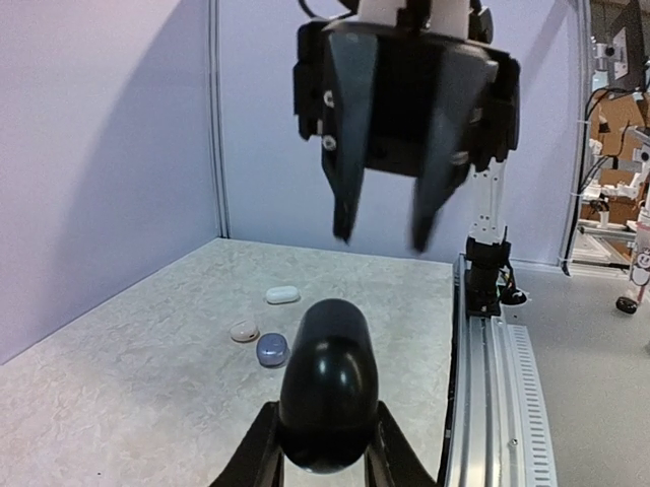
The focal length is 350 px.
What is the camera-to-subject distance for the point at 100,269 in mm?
665

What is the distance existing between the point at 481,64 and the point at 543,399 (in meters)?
0.461

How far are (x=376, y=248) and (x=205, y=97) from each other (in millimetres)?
679

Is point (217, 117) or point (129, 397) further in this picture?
point (217, 117)

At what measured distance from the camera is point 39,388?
0.383m

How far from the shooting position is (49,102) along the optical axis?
19.38 inches

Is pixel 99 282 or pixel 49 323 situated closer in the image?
pixel 49 323

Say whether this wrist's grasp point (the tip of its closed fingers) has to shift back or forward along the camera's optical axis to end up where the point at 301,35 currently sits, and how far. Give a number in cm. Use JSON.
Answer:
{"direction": "forward", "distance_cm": 3.3}

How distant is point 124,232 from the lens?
73.2 centimetres

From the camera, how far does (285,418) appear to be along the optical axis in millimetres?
71

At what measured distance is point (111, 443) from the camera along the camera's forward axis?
32.1 cm

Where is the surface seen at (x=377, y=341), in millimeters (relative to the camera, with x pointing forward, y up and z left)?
(545, -168, -90)

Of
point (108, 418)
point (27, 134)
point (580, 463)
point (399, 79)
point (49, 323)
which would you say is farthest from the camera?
point (49, 323)

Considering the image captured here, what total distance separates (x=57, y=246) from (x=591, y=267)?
129.9cm

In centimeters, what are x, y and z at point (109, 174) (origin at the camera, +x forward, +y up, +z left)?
(66.8, 14.5, 47.9)

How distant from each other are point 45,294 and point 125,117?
0.436 meters

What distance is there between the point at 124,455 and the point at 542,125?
1.018m

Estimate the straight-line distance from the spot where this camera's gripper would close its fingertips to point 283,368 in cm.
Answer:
41.9

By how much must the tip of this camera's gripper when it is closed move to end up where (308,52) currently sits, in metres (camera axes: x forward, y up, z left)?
(0.038, 0.131, 0.006)

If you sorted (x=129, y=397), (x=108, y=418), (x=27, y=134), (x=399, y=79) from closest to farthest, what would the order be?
1. (x=399, y=79)
2. (x=108, y=418)
3. (x=129, y=397)
4. (x=27, y=134)

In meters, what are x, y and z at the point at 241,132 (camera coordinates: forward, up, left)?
(0.999, 0.323, 0.246)

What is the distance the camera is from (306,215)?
1003mm

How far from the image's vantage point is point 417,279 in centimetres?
75.6

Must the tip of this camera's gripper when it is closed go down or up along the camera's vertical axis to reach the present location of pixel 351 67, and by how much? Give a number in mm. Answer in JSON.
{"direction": "up", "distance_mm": 117}

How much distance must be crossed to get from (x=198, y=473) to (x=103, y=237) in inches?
22.56

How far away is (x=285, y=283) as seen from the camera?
2.481ft

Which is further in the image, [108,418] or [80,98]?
[80,98]
